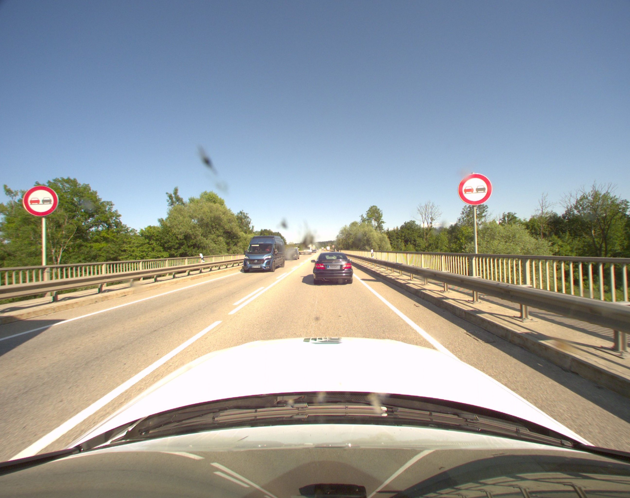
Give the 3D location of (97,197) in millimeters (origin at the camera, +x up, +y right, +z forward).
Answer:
(10109, -45349, 48108)

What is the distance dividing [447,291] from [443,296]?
58 centimetres

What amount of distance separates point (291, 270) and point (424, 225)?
2820 inches

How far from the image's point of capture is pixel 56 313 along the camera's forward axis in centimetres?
611

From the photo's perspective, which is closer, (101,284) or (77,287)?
(77,287)

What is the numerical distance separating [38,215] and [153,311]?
18.2 ft

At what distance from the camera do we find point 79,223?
144ft

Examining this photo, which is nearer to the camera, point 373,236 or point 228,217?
point 228,217

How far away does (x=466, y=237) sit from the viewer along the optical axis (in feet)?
93.7

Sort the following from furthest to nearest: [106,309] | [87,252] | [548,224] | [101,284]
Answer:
[548,224], [87,252], [101,284], [106,309]

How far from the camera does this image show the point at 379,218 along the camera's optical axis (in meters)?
77.5

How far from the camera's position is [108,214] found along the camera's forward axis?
5029 centimetres

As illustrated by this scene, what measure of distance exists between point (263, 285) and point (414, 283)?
236 inches

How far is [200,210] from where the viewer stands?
1586 inches

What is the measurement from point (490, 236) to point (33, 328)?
32476mm

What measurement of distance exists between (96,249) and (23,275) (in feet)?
174

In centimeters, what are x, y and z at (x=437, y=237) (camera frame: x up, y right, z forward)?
(290, 3429, 6835)

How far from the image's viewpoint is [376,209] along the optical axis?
79.3 m

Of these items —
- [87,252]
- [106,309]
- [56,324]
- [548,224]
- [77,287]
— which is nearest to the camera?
[56,324]

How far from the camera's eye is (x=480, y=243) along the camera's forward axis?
2494 centimetres

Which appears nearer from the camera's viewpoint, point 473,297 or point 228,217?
point 473,297

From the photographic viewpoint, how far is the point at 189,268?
12878 mm

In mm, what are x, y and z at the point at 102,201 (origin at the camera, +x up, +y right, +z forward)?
(9606, -46265, 50378)
